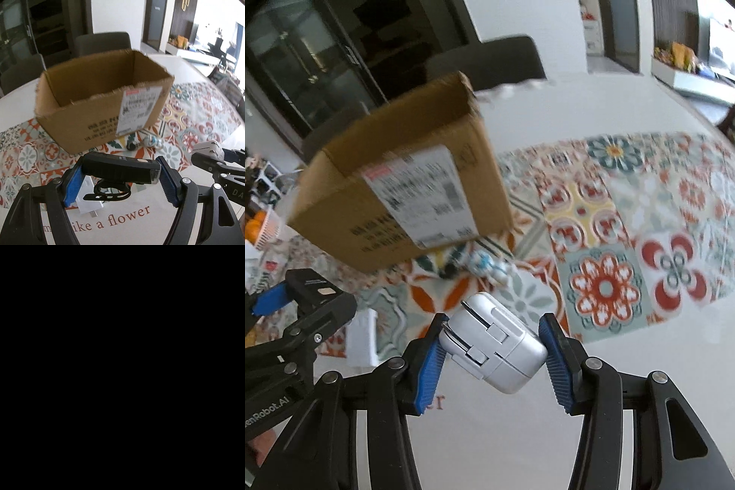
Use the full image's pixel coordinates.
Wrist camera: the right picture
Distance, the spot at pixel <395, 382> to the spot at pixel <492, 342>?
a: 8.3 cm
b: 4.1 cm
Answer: b: 4.1 cm
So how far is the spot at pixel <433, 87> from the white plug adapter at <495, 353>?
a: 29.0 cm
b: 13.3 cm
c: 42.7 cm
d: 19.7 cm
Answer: a: 29.0 cm
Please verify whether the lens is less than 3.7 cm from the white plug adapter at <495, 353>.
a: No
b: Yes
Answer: a: No
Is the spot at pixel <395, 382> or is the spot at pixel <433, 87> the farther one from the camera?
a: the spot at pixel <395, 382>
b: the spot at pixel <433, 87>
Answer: b: the spot at pixel <433, 87>
